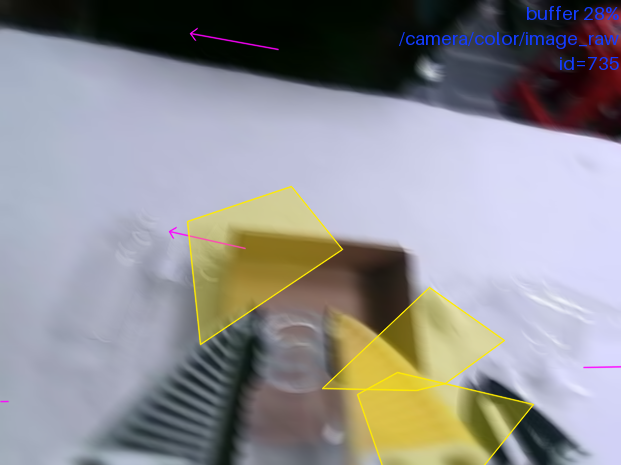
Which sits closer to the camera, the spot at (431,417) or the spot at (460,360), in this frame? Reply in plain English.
The spot at (431,417) is in front.
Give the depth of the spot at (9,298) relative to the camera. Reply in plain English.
It's about 33.7 centimeters away.
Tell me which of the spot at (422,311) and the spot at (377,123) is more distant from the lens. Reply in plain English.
That's the spot at (377,123).
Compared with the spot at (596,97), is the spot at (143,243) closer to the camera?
yes
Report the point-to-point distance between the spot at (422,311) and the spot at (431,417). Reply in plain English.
The distance is about 35.3 centimeters.
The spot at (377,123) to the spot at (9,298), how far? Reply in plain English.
Around 41.4 centimeters, point to point.
